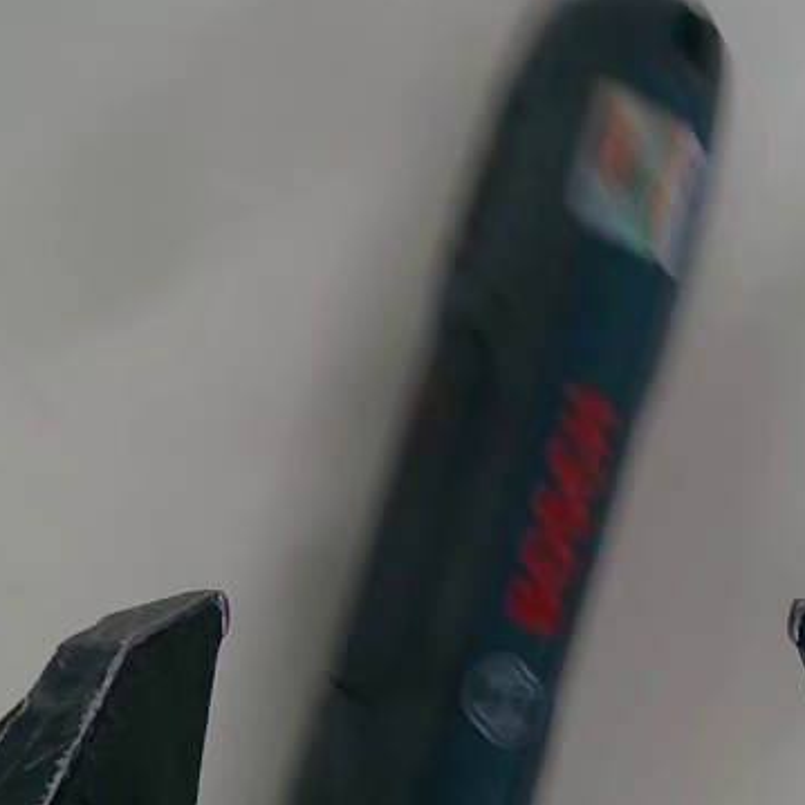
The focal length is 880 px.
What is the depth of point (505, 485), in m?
0.122
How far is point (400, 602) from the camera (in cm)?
12.1
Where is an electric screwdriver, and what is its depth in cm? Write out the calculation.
Position in the image: (418, 774)
Opposite edges: (396, 469), (603, 529)
Apparent span = sqrt((603 - 396)**2 + (529 - 469)**2) = 216 px
Physical span ~ 3.1 cm
Depth = focal length * physical span / apparent span = 880 * 3.1 / 216 = 12.6 cm
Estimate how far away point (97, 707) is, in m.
0.069
